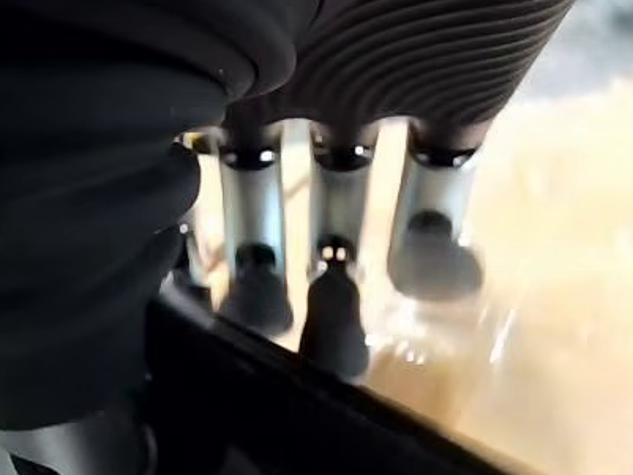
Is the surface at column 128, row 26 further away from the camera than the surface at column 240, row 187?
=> no
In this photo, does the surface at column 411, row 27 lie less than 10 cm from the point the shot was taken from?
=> yes
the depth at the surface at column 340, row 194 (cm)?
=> around 13.2 cm
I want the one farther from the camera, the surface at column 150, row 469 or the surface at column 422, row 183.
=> the surface at column 422, row 183
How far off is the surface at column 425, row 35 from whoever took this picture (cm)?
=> around 7.3 cm
